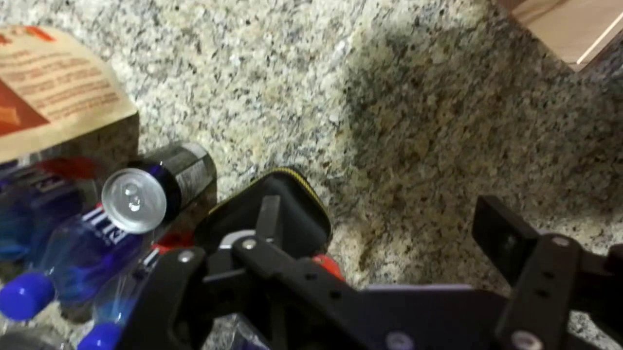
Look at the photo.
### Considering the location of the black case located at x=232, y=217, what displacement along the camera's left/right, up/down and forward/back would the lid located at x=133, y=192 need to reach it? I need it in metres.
right 0.062, down 0.031 and forward 0.095

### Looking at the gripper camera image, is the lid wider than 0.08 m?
no

